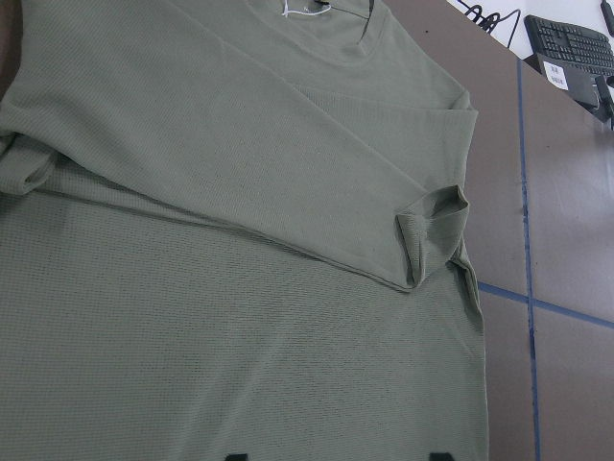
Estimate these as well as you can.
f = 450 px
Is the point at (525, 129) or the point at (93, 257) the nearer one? the point at (93, 257)
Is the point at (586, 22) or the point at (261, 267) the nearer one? the point at (261, 267)
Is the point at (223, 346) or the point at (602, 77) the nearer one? the point at (223, 346)
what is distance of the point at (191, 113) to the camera approximately 36.6 centimeters
